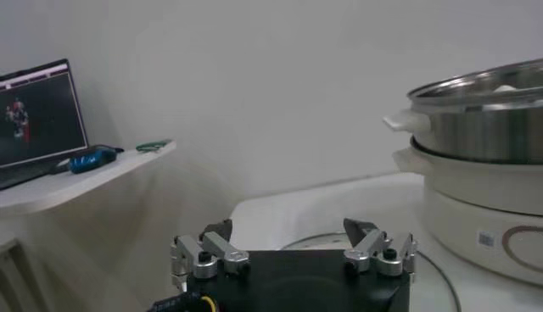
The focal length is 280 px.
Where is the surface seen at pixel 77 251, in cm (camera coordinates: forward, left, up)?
(93.8, 66.9, -31.5)

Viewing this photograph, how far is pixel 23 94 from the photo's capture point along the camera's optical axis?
0.712m

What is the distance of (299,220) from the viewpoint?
580mm

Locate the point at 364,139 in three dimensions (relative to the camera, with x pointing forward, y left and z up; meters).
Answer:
(0.697, -0.226, 0.048)

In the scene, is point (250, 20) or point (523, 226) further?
point (250, 20)

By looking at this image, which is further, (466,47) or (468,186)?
(466,47)

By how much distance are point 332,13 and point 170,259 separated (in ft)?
2.765

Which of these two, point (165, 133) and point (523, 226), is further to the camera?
point (165, 133)

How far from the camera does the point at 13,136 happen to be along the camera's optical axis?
735 millimetres

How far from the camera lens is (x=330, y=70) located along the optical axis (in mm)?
664

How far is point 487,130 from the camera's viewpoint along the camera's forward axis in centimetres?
28.7

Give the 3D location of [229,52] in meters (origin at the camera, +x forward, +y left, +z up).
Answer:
(0.689, 0.111, 0.261)

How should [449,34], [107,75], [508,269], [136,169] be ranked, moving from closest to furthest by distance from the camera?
[508,269], [449,34], [107,75], [136,169]

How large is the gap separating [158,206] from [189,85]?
1.241 ft

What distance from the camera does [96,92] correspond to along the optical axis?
2.535 feet

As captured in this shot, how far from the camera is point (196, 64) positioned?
70.8 centimetres

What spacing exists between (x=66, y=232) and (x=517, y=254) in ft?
3.791

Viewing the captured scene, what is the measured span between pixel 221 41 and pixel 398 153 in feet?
1.632

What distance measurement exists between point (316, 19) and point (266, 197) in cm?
45.4

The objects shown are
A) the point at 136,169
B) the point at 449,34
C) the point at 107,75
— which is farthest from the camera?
the point at 136,169

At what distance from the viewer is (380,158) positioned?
70.3cm

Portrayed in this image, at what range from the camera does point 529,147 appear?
0.868 ft

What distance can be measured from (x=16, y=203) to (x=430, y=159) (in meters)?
0.535
